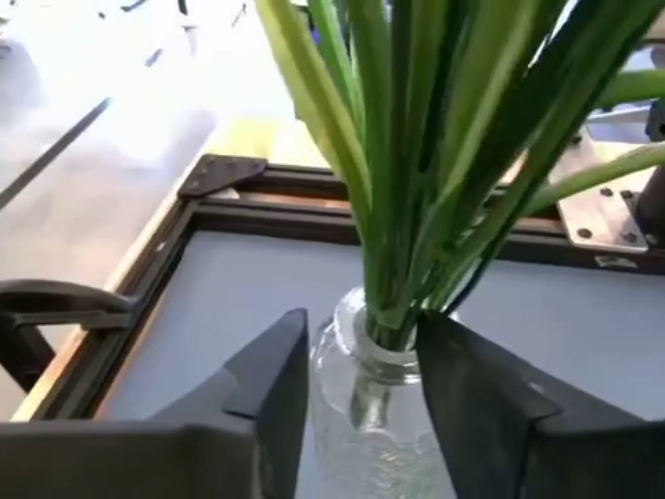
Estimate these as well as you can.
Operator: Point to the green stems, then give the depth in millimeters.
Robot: (x=428, y=153), 77 mm
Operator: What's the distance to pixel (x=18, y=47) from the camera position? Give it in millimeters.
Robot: 2951 mm
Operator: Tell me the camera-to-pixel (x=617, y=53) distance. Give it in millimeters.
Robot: 64 mm
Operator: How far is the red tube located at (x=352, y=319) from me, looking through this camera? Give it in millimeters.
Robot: This image doesn't seem to have a red tube in it.
